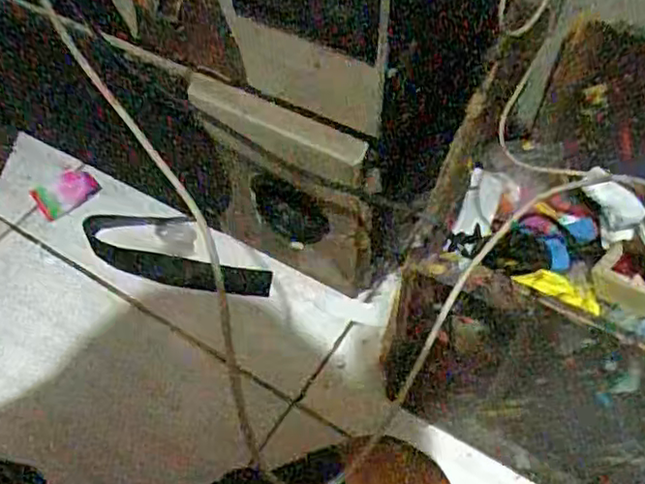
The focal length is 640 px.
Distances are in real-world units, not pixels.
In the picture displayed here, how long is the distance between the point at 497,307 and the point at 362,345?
10.02 inches

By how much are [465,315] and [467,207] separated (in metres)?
0.360

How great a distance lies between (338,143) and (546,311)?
21.3 centimetres

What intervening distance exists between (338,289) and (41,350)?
0.334 meters

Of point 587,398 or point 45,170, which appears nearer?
point 587,398

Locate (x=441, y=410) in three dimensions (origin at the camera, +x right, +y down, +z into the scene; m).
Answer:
(0.107, 0.152, 0.581)

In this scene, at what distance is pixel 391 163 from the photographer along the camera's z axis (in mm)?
538

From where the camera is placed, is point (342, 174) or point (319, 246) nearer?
point (342, 174)

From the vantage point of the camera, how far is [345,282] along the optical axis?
0.699 m

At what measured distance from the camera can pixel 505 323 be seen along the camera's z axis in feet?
1.430

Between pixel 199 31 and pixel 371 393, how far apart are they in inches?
14.64

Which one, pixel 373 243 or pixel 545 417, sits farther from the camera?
pixel 373 243

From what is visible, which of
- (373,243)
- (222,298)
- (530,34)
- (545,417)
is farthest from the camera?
(222,298)

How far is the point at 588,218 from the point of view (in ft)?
2.395

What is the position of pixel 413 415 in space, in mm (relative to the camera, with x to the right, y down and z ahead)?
(85, 163, 606)

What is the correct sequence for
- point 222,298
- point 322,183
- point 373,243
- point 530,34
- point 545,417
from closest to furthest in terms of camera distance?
point 530,34
point 545,417
point 322,183
point 373,243
point 222,298

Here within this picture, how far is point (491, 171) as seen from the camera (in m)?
0.742

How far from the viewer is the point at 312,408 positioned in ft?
2.119

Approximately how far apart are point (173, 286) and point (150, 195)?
0.158 meters

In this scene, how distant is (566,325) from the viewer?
0.420 metres

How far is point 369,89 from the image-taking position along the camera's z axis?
47.1 cm

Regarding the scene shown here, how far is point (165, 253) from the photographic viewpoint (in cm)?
74.4

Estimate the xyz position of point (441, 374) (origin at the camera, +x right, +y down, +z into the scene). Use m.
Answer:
(0.096, 0.107, 0.524)
